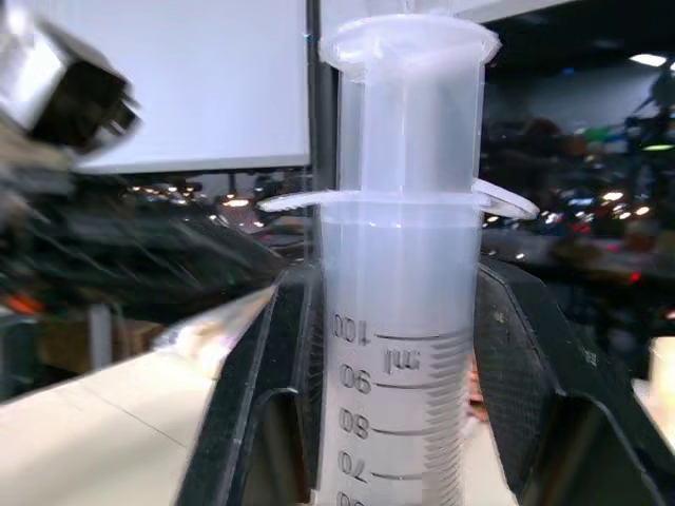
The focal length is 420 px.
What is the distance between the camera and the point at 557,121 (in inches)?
33.06

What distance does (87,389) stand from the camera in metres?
0.55

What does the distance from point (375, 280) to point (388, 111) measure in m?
0.03

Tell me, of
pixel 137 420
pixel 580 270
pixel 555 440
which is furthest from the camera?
pixel 580 270

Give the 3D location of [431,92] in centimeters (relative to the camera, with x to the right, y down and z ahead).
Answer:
(1.9, -3.0, 7.8)

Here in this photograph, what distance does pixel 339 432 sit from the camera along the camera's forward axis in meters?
0.08

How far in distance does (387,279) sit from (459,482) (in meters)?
0.05

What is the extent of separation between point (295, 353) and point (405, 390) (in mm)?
28

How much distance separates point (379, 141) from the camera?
8.0 cm

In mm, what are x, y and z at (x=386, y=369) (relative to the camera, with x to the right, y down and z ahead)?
(11, 23, 81)

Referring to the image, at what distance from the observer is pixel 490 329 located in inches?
3.03

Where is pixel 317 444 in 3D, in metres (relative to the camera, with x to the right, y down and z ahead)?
(-0.002, 0.034, 0.073)

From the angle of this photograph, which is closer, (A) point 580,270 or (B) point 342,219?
(B) point 342,219

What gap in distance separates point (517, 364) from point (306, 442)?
0.04 meters

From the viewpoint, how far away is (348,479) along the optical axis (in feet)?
0.28

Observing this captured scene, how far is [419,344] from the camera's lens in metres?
0.08

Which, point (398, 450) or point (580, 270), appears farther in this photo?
point (580, 270)

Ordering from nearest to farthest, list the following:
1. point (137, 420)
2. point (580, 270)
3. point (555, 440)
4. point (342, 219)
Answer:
point (555, 440), point (342, 219), point (137, 420), point (580, 270)

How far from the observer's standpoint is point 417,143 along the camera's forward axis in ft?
0.26

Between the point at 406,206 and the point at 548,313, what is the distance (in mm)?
30

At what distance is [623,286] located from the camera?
85.2 cm

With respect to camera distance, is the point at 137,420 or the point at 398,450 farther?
the point at 137,420

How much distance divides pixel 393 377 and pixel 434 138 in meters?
0.05
